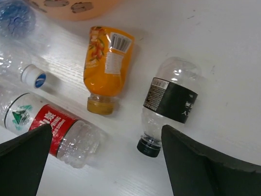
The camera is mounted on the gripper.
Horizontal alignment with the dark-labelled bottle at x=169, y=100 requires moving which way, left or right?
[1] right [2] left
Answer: [1]
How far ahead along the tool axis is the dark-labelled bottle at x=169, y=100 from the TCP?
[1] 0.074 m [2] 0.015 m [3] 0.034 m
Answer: [1]
